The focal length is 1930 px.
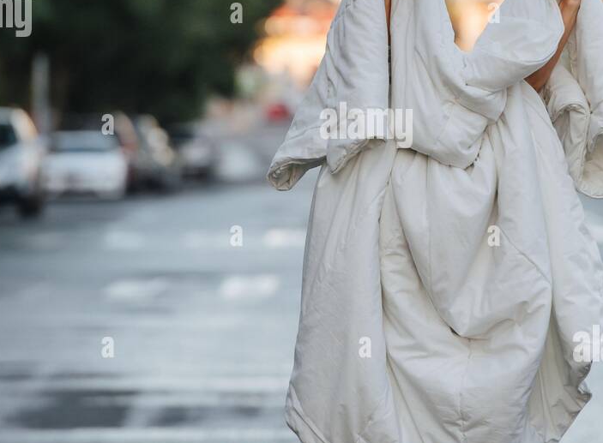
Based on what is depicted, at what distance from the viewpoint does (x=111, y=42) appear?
47.3 metres

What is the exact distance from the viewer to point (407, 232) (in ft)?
18.1

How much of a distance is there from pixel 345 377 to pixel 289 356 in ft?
21.4

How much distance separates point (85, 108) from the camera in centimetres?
5551

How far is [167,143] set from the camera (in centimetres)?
4672

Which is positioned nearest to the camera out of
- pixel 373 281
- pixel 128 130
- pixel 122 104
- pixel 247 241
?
pixel 373 281

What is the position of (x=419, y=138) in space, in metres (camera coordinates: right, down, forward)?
(0.34, -0.24, 5.48)

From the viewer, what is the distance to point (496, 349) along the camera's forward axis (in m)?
5.52

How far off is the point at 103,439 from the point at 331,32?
3648 mm

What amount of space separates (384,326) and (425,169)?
470mm

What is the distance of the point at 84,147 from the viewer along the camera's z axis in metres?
38.6

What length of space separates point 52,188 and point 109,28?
8244 mm

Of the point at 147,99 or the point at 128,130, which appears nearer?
the point at 128,130

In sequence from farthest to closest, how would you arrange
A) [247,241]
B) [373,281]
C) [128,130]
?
1. [128,130]
2. [247,241]
3. [373,281]

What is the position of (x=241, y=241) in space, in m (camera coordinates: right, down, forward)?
(-0.73, 0.24, 23.71)

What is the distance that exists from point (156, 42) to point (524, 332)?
43.9 meters

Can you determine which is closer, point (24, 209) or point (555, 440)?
point (555, 440)

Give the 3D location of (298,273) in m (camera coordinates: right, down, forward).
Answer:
(-0.02, 0.49, 18.24)

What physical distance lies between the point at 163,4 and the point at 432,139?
140ft

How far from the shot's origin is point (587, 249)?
561cm

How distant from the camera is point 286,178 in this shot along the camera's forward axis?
5.88 metres

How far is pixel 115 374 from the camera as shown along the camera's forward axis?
11.2m

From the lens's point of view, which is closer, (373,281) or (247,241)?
(373,281)
